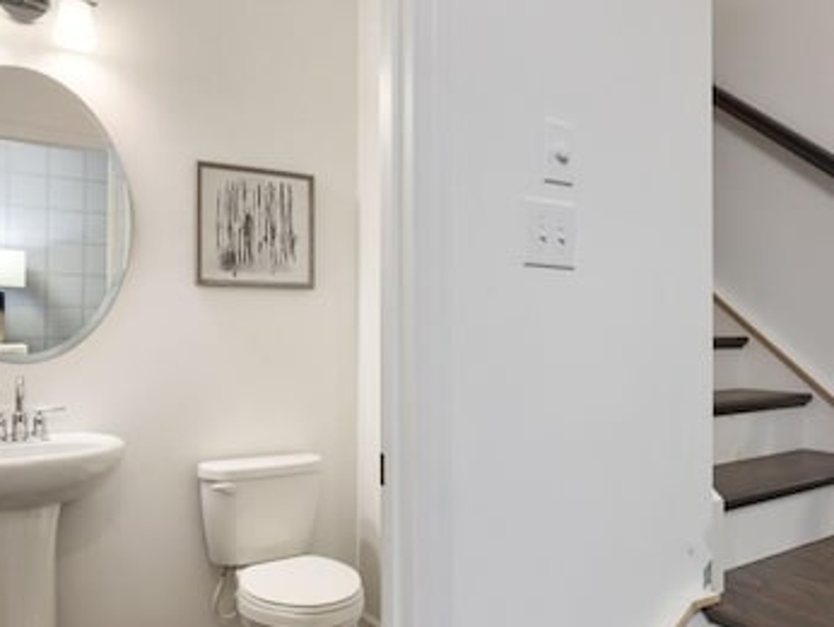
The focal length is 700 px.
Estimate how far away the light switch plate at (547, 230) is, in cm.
132.3
